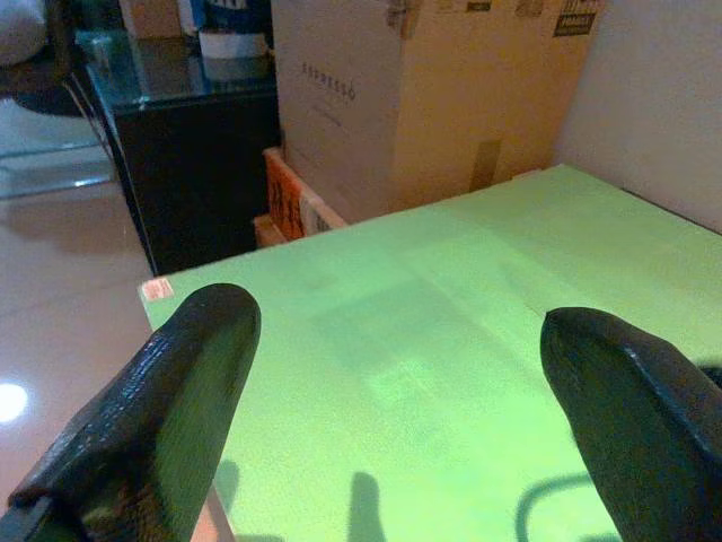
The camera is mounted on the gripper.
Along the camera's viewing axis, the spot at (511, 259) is 47 centimetres out.
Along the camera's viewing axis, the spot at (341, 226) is 68 centimetres out.
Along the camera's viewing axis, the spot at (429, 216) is 54 centimetres out.
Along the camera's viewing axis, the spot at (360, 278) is 43 centimetres out.
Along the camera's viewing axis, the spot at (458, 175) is 61 centimetres out.
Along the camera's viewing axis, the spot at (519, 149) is 65 centimetres out.
